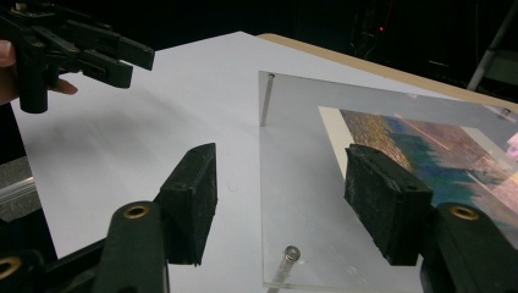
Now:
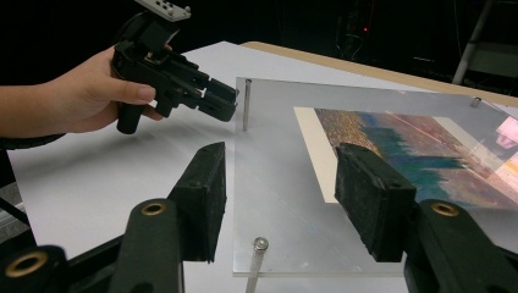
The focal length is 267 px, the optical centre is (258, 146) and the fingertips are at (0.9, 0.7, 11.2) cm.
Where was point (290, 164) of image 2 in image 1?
[312, 166]
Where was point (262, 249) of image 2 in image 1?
[293, 259]
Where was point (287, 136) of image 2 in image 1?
[311, 136]
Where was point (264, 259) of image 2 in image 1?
[292, 269]
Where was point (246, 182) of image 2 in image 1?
[270, 183]
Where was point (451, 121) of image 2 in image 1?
[480, 132]
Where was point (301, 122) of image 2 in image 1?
[326, 123]
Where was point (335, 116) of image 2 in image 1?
[361, 119]
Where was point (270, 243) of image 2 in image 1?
[301, 253]
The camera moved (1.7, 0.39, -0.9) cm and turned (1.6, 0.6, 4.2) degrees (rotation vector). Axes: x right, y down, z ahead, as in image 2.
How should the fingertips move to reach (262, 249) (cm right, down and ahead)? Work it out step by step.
In image 1: (293, 259)
Lens distortion: small
Without the rotation = (293, 259) rotated by (-1.6, -0.6, -4.2) degrees = (299, 265)
Parallax in x = 299 - 262 = 37 px
Pixels from centre = 299 - 258 = 41 px
Depth = (focal length * move right - pixels from centre * move ahead) / parallax = (267 * 1.7 - 41 * (-0.9)) / 37 = (453.9 - (-36.9)) / 37 = 490.8 / 37 = 13.3 cm
Right of the camera = (x - centre x) * depth / focal length = (262 - 258) * 13.3 / 267 = 0.2 cm
Down from the camera = (y - centre y) * depth / focal length = (249 - 146) * 13.3 / 267 = 5.1 cm
From the fingertips = (right, down, depth) - fingertips = (0.2, 5.1, 13.3) - (0.9, 0.7, 11.2) = (-0.7, 4.4, 2.1) cm
Between the fingers? no
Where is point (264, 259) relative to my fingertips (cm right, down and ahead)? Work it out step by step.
In image 1: (292, 269)
Lens distortion: small
Without the rotation = (292, 269) rotated by (-1.6, -0.6, -4.2) degrees = (299, 275)
Parallax in x = 299 - 264 = 35 px
Pixels from centre = 299 - 258 = 41 px
Depth = (focal length * move right - pixels from centre * move ahead) / parallax = (267 * 1.7 - 41 * (-0.9)) / 35 = (453.9 - (-36.9)) / 35 = 490.8 / 35 = 14.0 cm
Right of the camera = (x - centre x) * depth / focal length = (264 - 258) * 14.0 / 267 = 0.3 cm
Down from the camera = (y - centre y) * depth / focal length = (259 - 146) * 14.0 / 267 = 5.9 cm
From the fingertips = (right, down, depth) - fingertips = (0.3, 5.9, 14.0) - (0.9, 0.7, 11.2) = (-0.6, 5.2, 2.8) cm
Between the fingers? no
